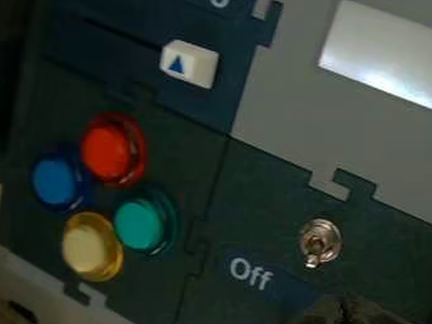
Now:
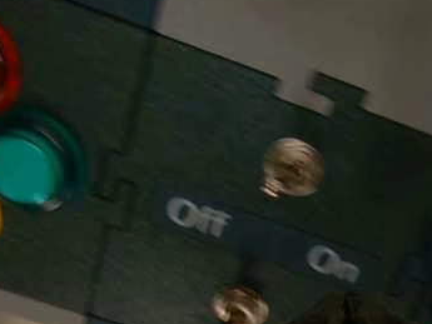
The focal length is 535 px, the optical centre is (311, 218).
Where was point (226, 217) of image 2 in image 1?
[269, 274]
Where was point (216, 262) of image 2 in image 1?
[260, 310]
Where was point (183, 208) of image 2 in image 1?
[240, 265]
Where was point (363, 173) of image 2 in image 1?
[374, 249]
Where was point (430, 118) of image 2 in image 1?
[426, 208]
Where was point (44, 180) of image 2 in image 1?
[150, 235]
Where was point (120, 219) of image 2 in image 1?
[197, 269]
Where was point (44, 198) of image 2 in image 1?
[148, 247]
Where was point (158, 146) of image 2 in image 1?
[226, 217]
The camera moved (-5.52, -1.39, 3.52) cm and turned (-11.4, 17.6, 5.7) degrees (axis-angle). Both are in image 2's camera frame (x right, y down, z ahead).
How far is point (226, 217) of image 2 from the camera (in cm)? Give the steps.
Same point in image 1: (269, 274)
Lens distortion: small
Without the rotation = (269, 274) rotated by (11.4, -17.6, -5.7) degrees = (95, 180)
Disparity in x = 95 - 226 = -131 px
Pixels from centre = 95 - 311 = -216 px
Depth = (focal length * move right - pixels from centre * move ahead) / disparity = (535 * (-5.52) - (-216) * 3.52) / (-131) = (-2953.2 - (-760.32)) / (-131) = -2192.88 / (-131) = 16.7 cm
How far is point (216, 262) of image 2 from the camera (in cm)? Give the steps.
Same point in image 1: (260, 310)
Lens distortion: small
Without the rotation = (260, 310) rotated by (11.4, -17.6, -5.7) degrees = (90, 218)
Disparity in x = 90 - 216 = -126 px
Pixels from centre = 90 - 311 = -221 px
Depth = (focal length * move right - pixels from centre * move ahead) / disparity = (535 * (-5.52) - (-221) * 3.52) / (-126) = (-2953.2 - (-777.92)) / (-126) = -2175.28 / (-126) = 17.3 cm
